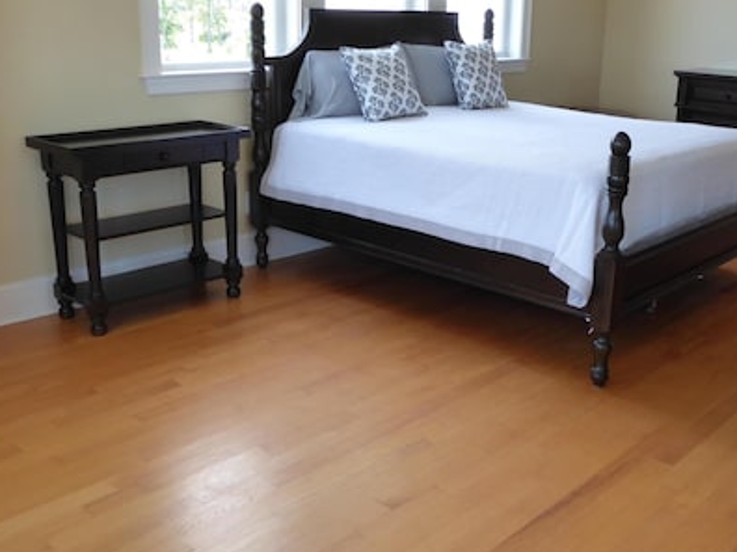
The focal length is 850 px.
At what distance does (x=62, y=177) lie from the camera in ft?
12.1

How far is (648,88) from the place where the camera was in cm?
637

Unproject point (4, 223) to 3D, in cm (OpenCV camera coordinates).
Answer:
(-154, -22, 371)

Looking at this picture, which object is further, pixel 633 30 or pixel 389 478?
pixel 633 30

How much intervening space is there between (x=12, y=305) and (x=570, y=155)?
2.47 meters

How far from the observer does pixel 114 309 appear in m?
3.97

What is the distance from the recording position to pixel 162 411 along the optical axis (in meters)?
2.99

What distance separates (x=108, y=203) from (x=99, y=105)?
451 mm

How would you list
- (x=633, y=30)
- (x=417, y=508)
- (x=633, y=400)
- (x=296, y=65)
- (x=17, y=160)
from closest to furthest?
(x=417, y=508), (x=633, y=400), (x=17, y=160), (x=296, y=65), (x=633, y=30)

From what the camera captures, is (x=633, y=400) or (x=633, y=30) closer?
(x=633, y=400)

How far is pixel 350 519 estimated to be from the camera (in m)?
2.37

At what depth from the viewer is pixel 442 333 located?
146 inches

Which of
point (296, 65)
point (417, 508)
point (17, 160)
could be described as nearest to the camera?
point (417, 508)

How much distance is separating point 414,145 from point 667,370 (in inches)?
56.3

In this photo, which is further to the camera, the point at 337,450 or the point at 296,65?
the point at 296,65

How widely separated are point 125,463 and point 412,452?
88 cm

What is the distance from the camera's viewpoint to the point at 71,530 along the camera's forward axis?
2326 mm

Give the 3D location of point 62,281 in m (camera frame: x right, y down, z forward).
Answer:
(-1.33, 0.02, 3.80)

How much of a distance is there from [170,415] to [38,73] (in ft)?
5.41

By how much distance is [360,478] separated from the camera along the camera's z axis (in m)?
2.58

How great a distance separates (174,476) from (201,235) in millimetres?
1851

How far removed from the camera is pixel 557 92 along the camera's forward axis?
6.28 metres

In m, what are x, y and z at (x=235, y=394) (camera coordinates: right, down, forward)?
(-0.48, 0.43, 3.12)
